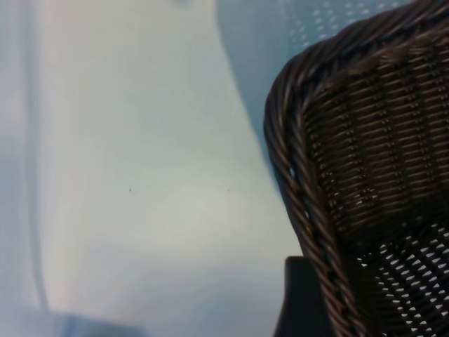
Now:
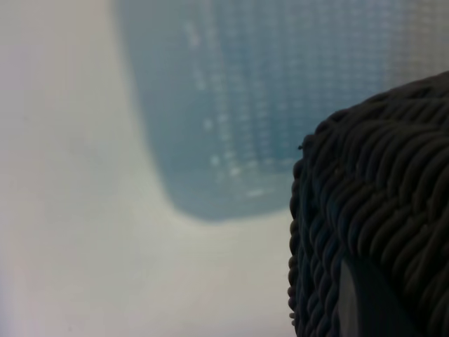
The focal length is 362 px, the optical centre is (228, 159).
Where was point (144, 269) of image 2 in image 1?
[201, 187]
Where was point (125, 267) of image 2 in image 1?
[183, 178]
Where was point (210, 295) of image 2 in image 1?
[250, 242]
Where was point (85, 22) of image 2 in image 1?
out of view
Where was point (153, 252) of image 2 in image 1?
[216, 172]
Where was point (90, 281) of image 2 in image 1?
[146, 180]
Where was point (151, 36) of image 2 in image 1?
out of view
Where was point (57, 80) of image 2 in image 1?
out of view
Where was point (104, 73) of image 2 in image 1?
out of view
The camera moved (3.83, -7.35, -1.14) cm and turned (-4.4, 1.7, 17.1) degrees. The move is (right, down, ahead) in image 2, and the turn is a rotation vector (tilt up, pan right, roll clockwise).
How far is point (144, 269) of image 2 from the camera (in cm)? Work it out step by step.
Match in image 1: (201, 187)
Lens distortion: small
With the camera's turn undone = (201, 187) rotated by (4.4, -1.7, -17.1) degrees = (196, 168)
Parallax in y = 168 − 269 = -101 px
Pixels from centre = 168 − 159 = 9 px
Depth = (focal length × move down − pixels from centre × move ahead) / parallax = (362 × (-7.35) − 9 × (-1.14)) / (-101) = (-2660.7 − (-10.26)) / (-101) = -2650.44 / (-101) = 26.2 cm
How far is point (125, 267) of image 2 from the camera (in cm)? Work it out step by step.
Match in image 1: (183, 178)
Lens distortion: small
With the camera's turn undone = (183, 178) rotated by (4.4, -1.7, -17.1) degrees = (176, 165)
Parallax in y = 165 − 267 = -102 px
Pixels from centre = 165 − 159 = 6 px
Depth = (focal length × move down − pixels from centre × move ahead) / parallax = (362 × (-7.35) − 6 × (-1.14)) / (-102) = (-2660.7 − (-6.84)) / (-102) = -2653.86 / (-102) = 26.0 cm
